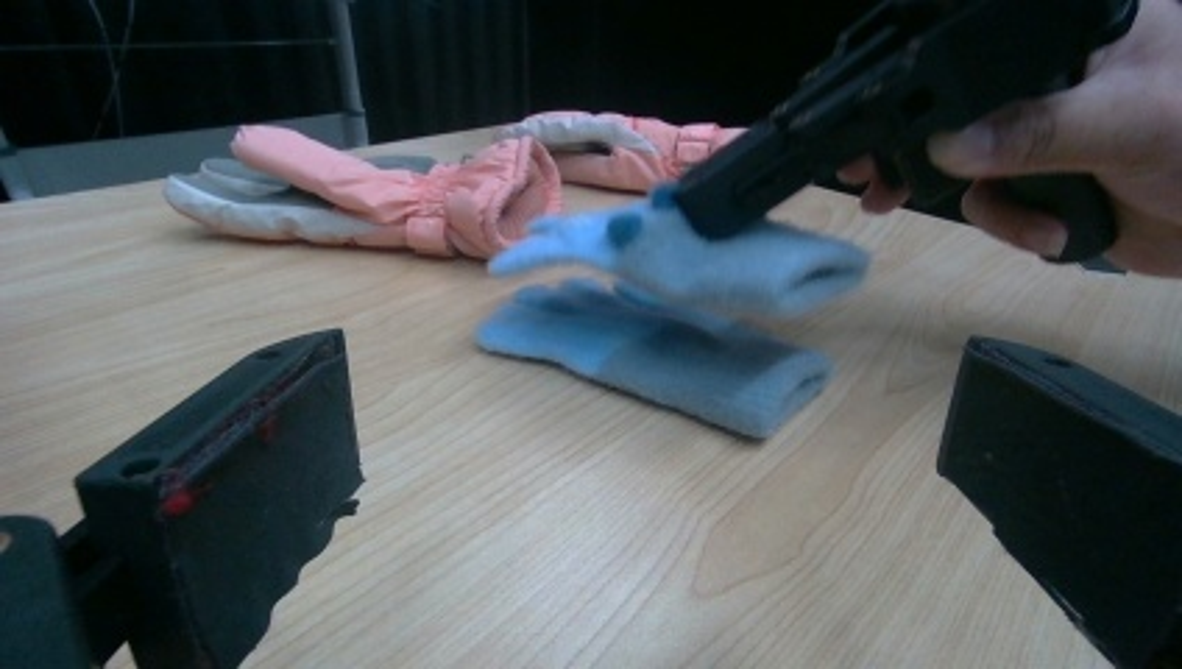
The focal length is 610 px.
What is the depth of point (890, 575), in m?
0.159
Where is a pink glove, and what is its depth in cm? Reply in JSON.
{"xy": [617, 151], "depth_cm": 41.8}
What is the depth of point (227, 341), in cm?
24.8
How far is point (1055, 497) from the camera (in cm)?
7.3
